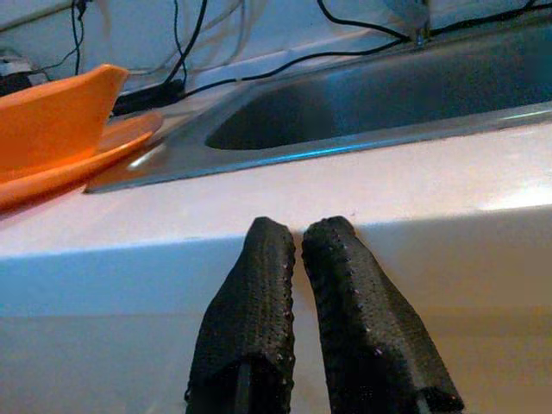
Which is closest to the camera between the point at column 169, row 54 and the point at column 273, row 348? Reply in plain English.
=> Of the point at column 169, row 54 and the point at column 273, row 348, the shallower in depth is the point at column 273, row 348.
distance camera the point at column 31, row 205
In cm, please. Reply in plain English.
=> The point at column 31, row 205 appears at a camera distance of 21.5cm.
Could you estimate how far the point at column 241, row 314 is from the camera in cm? Reply in plain English.
=> Relative to the camera, the point at column 241, row 314 sits at a depth of 6.4cm.
Which is farther away in this picture, the point at column 303, row 217 or the point at column 335, row 58? Reply in plain English.
=> As for the point at column 303, row 217 and the point at column 335, row 58, the farther away is the point at column 335, row 58.
What depth does the camera see the point at column 170, row 90 at in cm? Reply in plain English.
=> The point at column 170, row 90 sits 59.8cm from the camera.
Could you work out the distance between the point at column 303, row 217 and the point at column 31, row 205 in cm? Reply in plain English.
=> The distance of the point at column 303, row 217 from the point at column 31, row 205 is about 18.5cm.
I want to know how far the point at column 241, row 314 is from the point at column 273, row 348. In cm, please. Reply in plain English.
=> The distance from the point at column 241, row 314 to the point at column 273, row 348 is 0.9cm.
